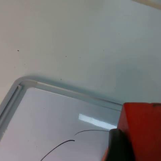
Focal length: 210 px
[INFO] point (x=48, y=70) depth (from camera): 30.4 cm
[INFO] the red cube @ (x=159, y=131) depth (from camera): 10.7 cm
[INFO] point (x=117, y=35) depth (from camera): 43.0 cm
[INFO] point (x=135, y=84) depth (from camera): 31.8 cm
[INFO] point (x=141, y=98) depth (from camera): 29.7 cm
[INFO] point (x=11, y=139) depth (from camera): 20.8 cm
